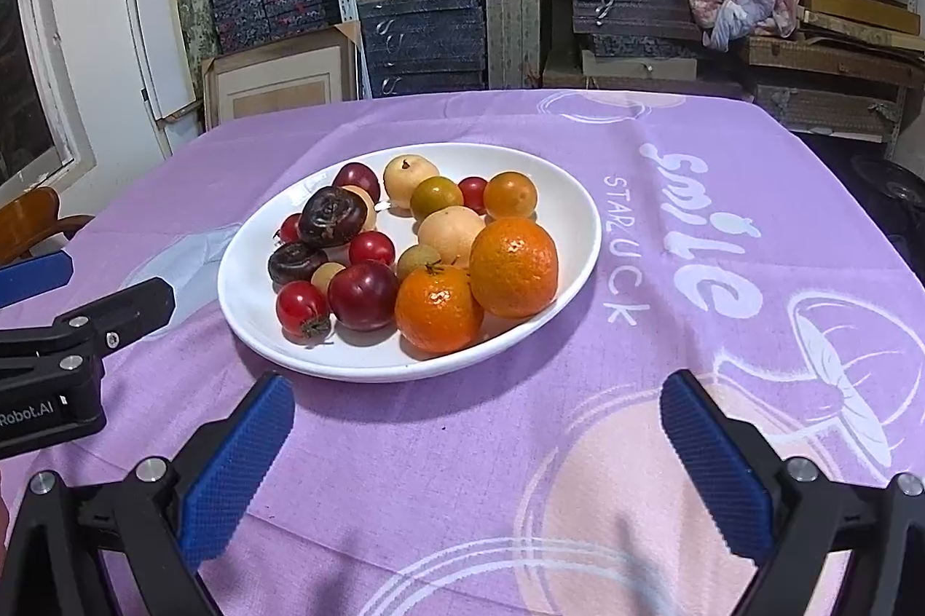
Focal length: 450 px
Is the left half of the image free of the part of the white plate located at (x=254, y=309)?

no

If the arm is centered on the yellow-orange round fruit located at (x=513, y=253) and needs to be centered on the cherry tomato located at (x=302, y=309), does it move left or right in the camera view?

left

Which vertical edge of the frame is not the closest one to the white plate located at (x=254, y=309), left or right?

right

Which is horizontally closer to the image's left edge, the yellow-orange round fruit located at (x=513, y=253) or the cherry tomato located at (x=302, y=309)?

the cherry tomato

